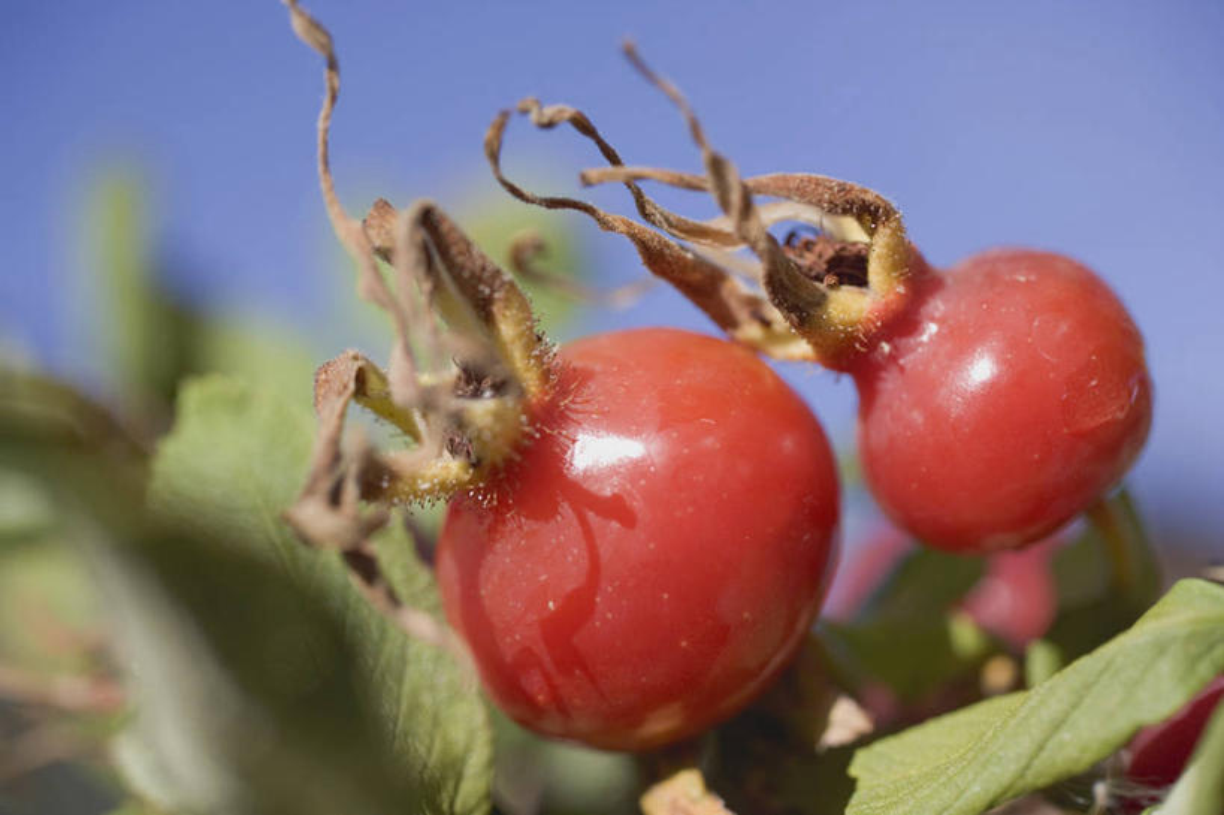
camera to the dried brown sepal at pixel (661,247) distance pls
10.3 cm
How far off is the spot at pixel (864,286) from whoever took this picture?
10.5 cm
What's the distance to the spot at pixel (837,247) from the camera position?
10.5 cm
Tell me the distance between the camera and the spot at pixel (849,358).
10.4 cm
Between the spot at pixel (864,286) and the dried brown sepal at pixel (661,247), what's the distance?
1.3 cm
Judging from the image, how far is the spot at pixel (849,358) from the spot at pixel (837,247)?
0.7 cm
